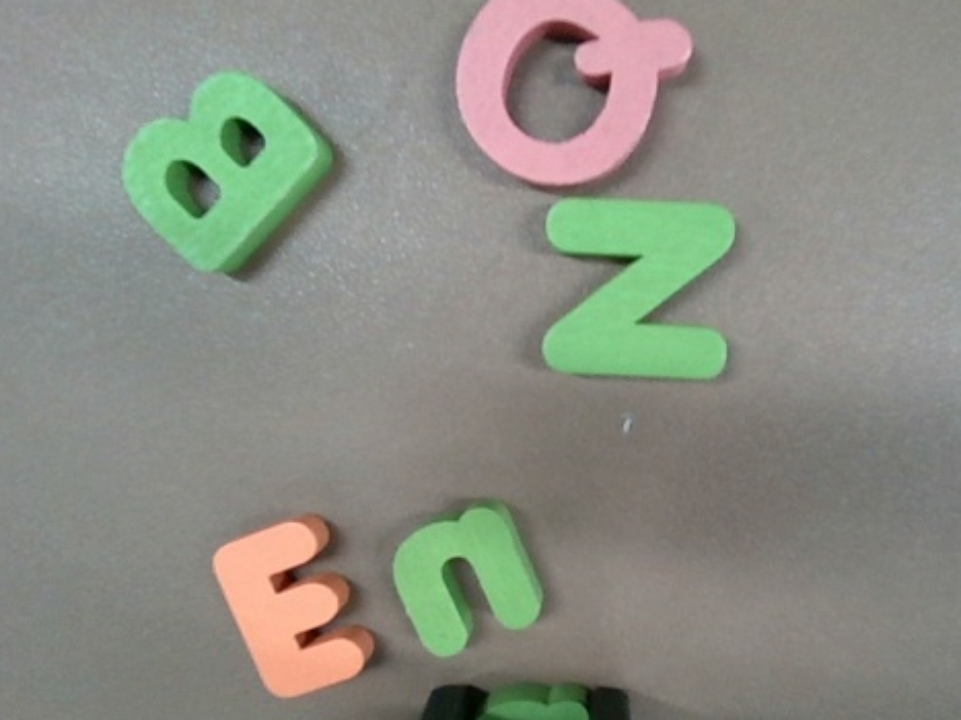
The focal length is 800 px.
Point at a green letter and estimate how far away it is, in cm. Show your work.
Location: (480, 537)
Opposite edges: (403, 606), (527, 555)
Span in pixels = sqrt((527 - 403)**2 + (606 - 555)**2) = 134 px
Real span ~ 2.5 cm
Depth = focal length * real span / span in pixels = 800 * 2.5 / 134 = 14.9 cm
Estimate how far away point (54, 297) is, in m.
0.147
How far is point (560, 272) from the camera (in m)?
0.145
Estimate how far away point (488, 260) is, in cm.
14.4
